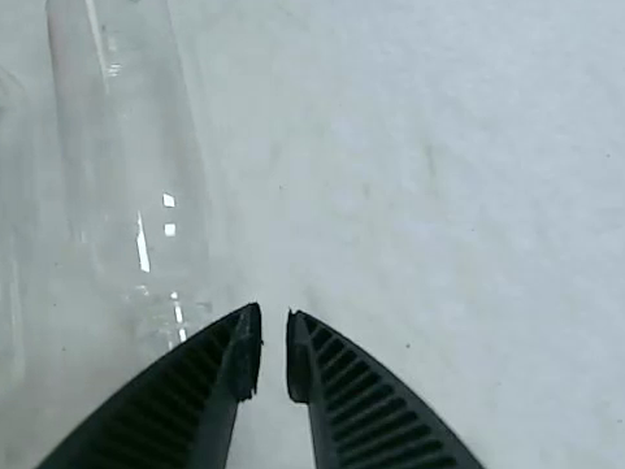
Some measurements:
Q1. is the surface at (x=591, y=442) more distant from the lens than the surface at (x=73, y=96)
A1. no

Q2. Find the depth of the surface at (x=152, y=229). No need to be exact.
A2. 19 cm

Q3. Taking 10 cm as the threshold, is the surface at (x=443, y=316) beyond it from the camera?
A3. yes

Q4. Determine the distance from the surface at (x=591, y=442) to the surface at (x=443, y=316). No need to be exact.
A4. 5 cm

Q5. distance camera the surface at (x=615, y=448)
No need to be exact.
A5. 16 cm

